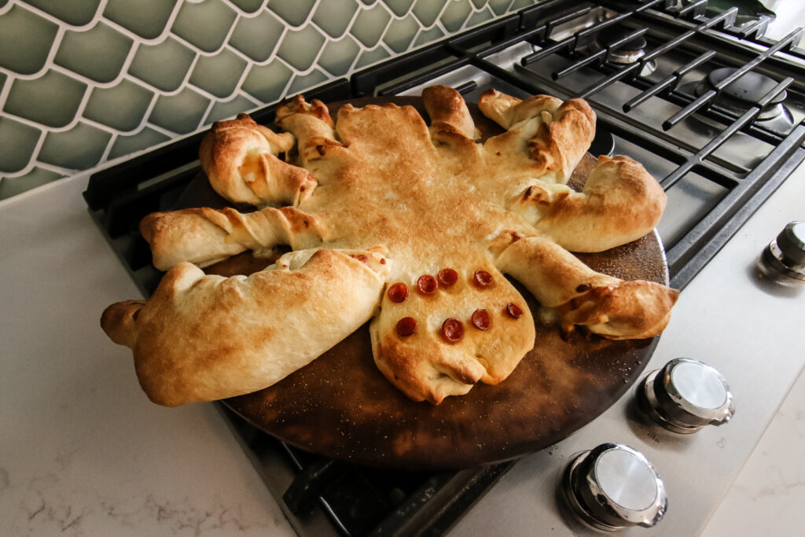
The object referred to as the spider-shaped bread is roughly 14 in long.
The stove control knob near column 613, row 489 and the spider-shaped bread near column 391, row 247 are 7 in apart.
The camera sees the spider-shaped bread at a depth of 15 in.
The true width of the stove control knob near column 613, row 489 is 2 in.
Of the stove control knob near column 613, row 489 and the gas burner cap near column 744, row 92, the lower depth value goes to the stove control knob.
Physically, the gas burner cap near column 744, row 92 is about 3 in in length.
